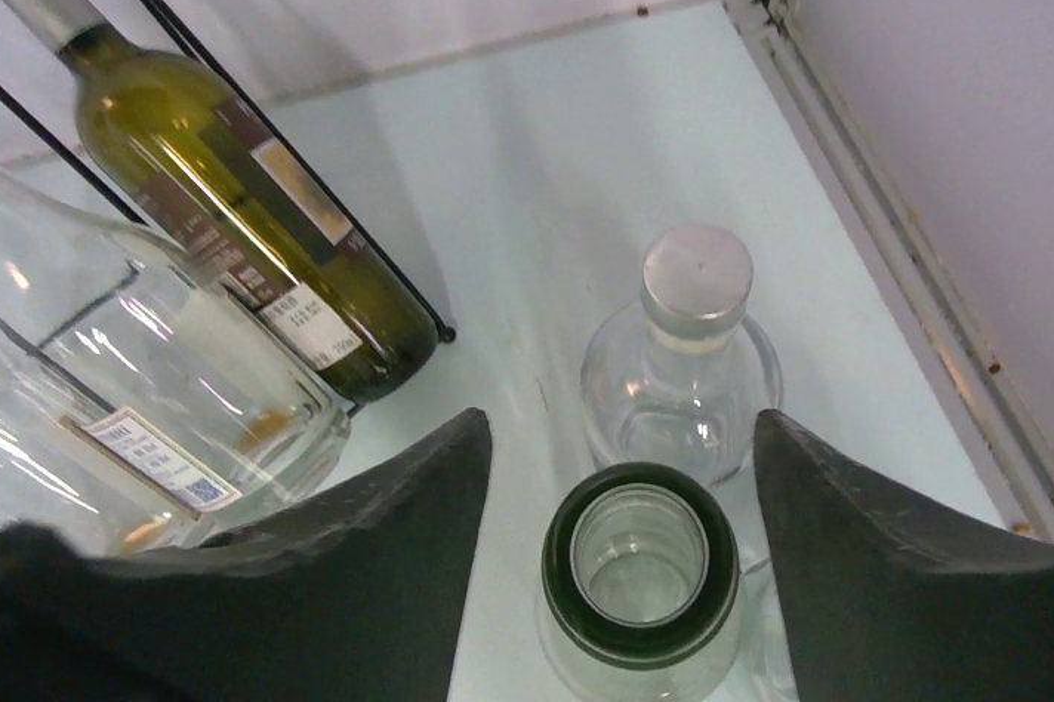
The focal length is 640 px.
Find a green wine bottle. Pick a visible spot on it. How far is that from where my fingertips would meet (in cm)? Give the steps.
Where the fingertips would meet: at (619, 424), depth ≈ 14.9 cm
Green wine bottle: at (179, 142), depth ≈ 30.7 cm
Ahead = object depth − fingertip depth = 30.7 − 14.9 = 15.8 cm
Right of the fingertips ≈ -21.5 cm
Down from the fingertips ≈ -11.7 cm
Total distance = √(ahead² + right² + down²) = √(15.8² + (-21.5)² + (-11.7)²) = 29.1 cm
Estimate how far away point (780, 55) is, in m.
0.569
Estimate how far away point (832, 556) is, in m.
0.092
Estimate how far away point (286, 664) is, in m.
0.063
